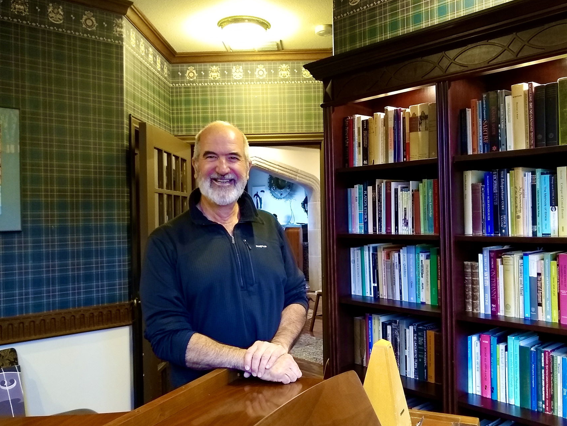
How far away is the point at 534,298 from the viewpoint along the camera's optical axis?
5.74 ft

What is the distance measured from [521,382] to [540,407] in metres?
0.10

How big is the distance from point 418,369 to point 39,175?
2.29 m

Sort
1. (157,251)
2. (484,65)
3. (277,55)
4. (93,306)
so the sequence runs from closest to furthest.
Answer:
(157,251) → (484,65) → (93,306) → (277,55)

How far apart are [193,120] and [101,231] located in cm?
134

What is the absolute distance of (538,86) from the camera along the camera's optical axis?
1730 millimetres

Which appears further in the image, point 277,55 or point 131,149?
point 277,55

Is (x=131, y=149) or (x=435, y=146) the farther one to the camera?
(x=131, y=149)

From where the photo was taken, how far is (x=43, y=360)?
2688 mm

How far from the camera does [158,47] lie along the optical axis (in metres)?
3.54

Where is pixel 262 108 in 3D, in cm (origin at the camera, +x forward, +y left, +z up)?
(378, 17, 85)

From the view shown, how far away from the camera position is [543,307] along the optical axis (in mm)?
1728

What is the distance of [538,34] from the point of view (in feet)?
5.30

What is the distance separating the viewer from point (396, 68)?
2050 mm

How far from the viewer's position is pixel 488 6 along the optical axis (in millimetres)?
1917

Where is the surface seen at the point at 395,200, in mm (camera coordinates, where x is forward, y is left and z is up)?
(2187, -534, 59)

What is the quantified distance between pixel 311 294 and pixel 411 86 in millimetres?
5776

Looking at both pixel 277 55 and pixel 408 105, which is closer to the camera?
pixel 408 105

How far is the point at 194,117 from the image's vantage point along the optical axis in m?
3.83

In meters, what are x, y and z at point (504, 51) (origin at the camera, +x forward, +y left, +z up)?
(1.71, -0.83, 0.61)

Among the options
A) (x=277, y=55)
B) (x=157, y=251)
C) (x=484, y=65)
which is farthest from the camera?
(x=277, y=55)

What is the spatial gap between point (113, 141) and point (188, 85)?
1.11 meters

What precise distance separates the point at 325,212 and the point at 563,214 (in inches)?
42.1
